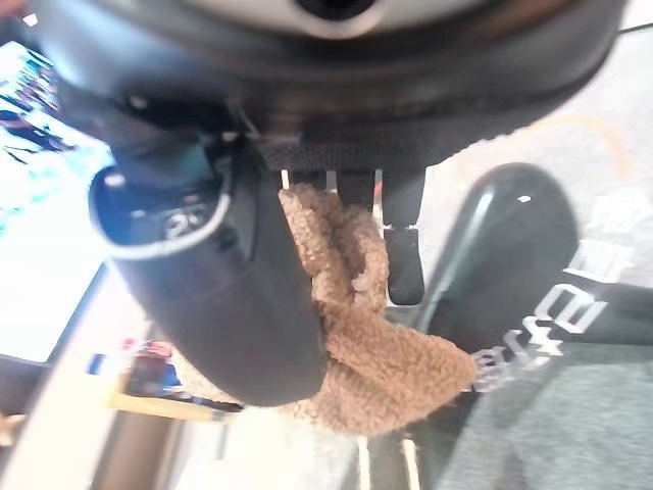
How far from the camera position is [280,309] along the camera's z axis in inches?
2.43

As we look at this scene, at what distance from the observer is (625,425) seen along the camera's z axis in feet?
0.445

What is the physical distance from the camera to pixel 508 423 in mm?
180

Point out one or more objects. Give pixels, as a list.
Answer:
- tan cloth (352,305)

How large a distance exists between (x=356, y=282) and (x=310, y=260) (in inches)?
0.70

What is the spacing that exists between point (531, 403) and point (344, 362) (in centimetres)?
14.8

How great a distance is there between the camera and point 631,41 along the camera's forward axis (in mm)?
194

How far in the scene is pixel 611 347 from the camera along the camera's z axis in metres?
0.149

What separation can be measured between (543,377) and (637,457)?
4.9 centimetres

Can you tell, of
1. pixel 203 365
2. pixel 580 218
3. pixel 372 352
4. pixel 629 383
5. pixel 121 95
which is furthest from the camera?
pixel 580 218

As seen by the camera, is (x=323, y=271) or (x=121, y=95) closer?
(x=121, y=95)

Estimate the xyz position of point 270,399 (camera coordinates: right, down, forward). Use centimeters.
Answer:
(-1.4, 3.7, 7.7)

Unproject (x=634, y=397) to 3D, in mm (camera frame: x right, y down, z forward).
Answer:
(142, 66, 136)

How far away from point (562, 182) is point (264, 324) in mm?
234

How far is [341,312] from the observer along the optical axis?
0.294 feet

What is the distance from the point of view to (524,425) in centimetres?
17.3

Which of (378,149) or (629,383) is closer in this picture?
(378,149)

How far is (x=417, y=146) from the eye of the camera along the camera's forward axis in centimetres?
6.0
